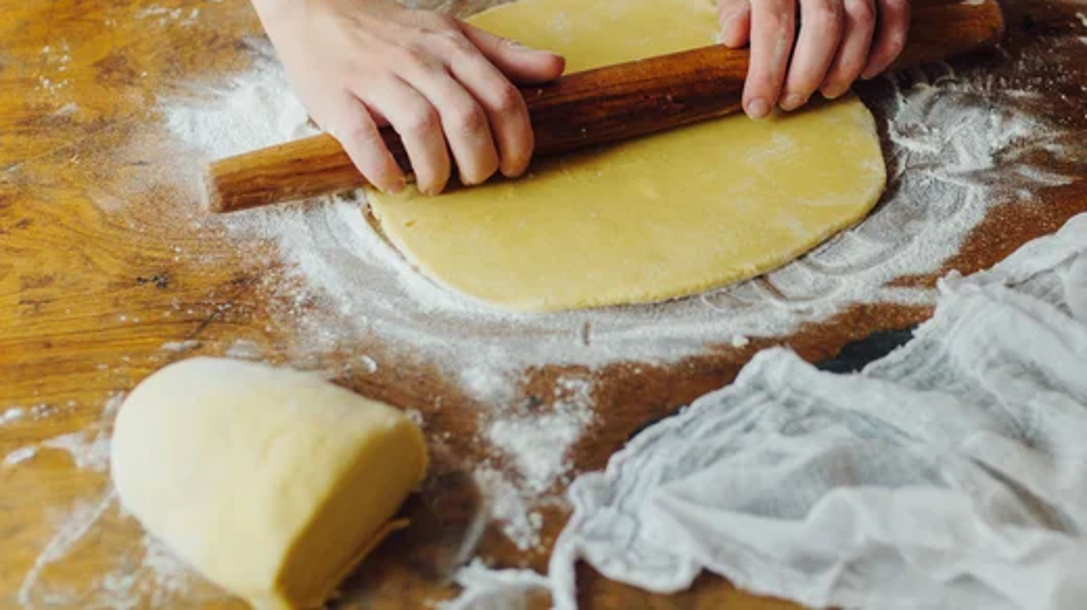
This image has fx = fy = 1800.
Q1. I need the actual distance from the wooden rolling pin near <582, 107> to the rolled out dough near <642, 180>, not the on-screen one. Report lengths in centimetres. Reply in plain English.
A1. Best guess: 5 cm.

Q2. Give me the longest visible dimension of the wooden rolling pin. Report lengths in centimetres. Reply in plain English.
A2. I make the wooden rolling pin about 42 cm.

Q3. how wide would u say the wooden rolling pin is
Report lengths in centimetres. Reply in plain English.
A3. Around 4 cm across.

